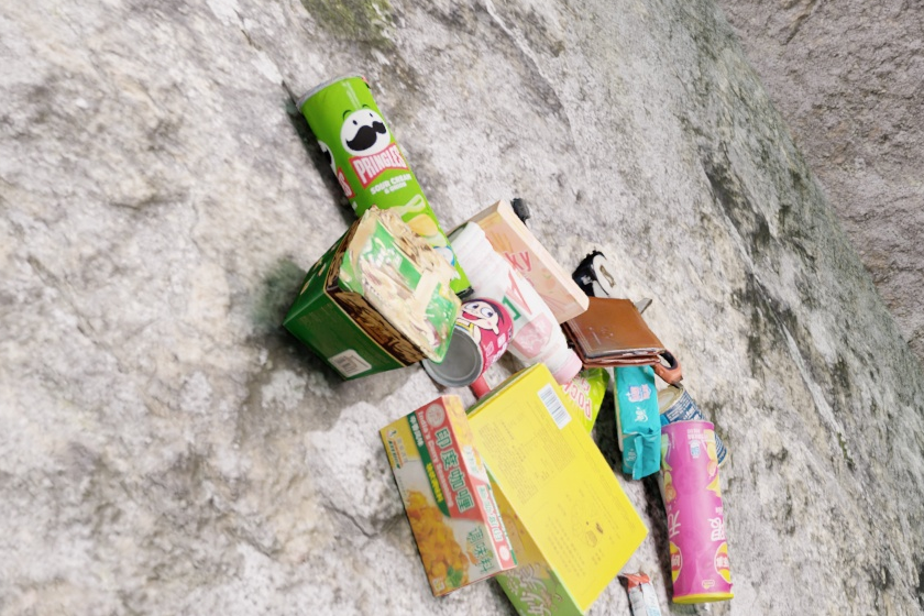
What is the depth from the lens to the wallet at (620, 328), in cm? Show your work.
Opposite edges: (565, 332), (653, 332)
Real span across the view ≈ 10.2 cm
Apparent span = 653 − 565 = 88 px
Focal length ≈ 1010 px
Distance = focal length × real span ÷ apparent span = 1010 × 10.2 ÷ 88 = 117.1 cm
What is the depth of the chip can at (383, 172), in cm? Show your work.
Opposite edges: (342, 76), (457, 294)
Real span across the view ≈ 23.8 cm
Apparent span = √((457 − 342)² + (294 − 76)²) = 246 px
Distance = focal length × real span ÷ apparent span = 1010 × 23.8 ÷ 246 = 97.7 cm
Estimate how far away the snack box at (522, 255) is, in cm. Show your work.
Opposite edges: (485, 208), (577, 315)
Real span across the view ≈ 15.6 cm
Apparent span = √((577 − 485)² + (315 − 208)²) = 141 px
Distance = focal length × real span ÷ apparent span = 1010 × 15.6 ÷ 141 = 111.7 cm
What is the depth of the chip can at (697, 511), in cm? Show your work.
Opposite edges: (683, 421), (704, 602)
Real span across the view ≈ 21.8 cm
Apparent span = √((704 − 683)² + (602 − 421)²) = 182 px
Distance = focal length × real span ÷ apparent span = 1010 × 21.8 ÷ 182 = 121.0 cm
